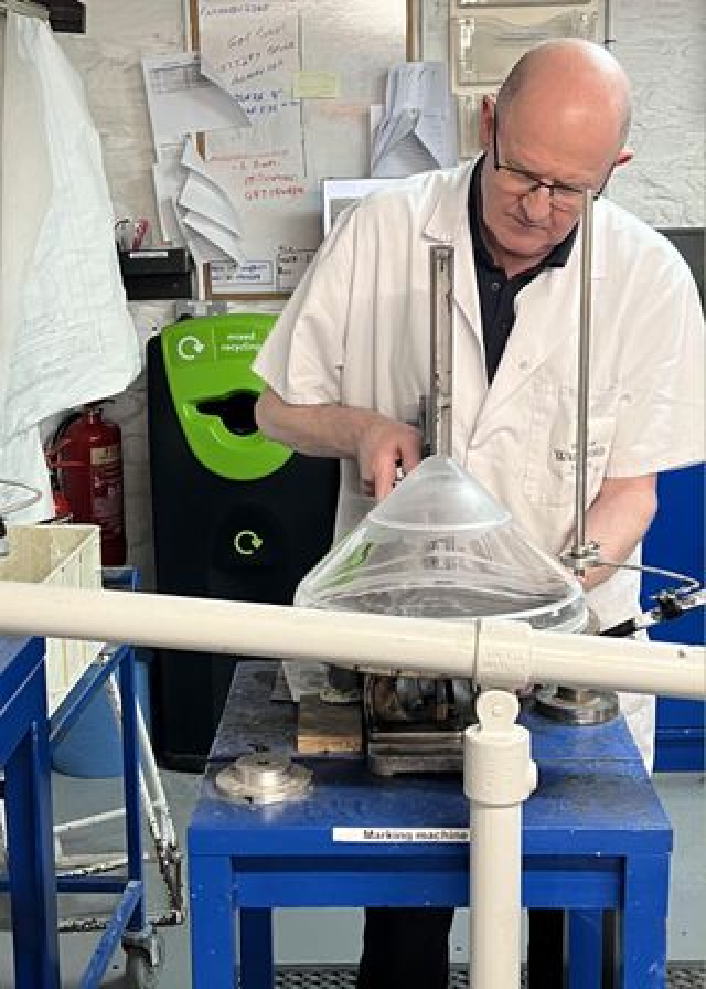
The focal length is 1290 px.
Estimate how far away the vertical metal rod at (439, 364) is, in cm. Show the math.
Edge pixels: (441, 244), (440, 455)
Physical size ≈ 21.0 cm
Size in pixels = √((441 - 440)² + (455 - 244)²) = 211 px
Distance from the camera = focal length × physical size / size in pixels = 1290 × 21.0 / 211 = 128.4 cm
